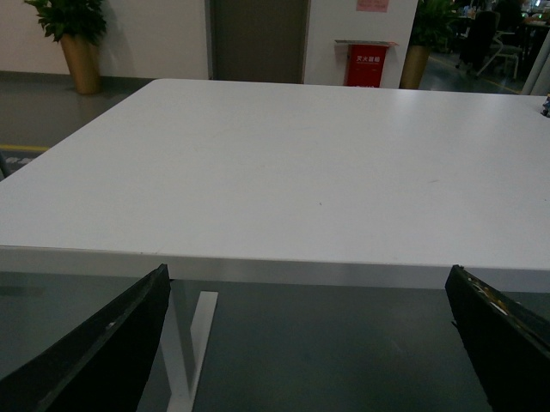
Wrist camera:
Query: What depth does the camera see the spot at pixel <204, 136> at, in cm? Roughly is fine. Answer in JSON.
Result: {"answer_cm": 49}
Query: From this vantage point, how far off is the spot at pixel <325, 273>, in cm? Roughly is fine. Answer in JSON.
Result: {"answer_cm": 26}
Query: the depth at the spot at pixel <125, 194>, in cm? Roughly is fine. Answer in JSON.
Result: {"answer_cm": 34}
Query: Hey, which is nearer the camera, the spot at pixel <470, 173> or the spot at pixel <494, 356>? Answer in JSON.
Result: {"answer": "spot at pixel <494, 356>"}
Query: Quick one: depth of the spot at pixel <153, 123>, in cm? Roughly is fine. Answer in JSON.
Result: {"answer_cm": 54}
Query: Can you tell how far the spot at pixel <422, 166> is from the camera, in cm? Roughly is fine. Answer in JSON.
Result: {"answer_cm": 43}
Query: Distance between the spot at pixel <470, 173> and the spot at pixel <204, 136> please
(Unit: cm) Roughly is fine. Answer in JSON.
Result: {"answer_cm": 35}
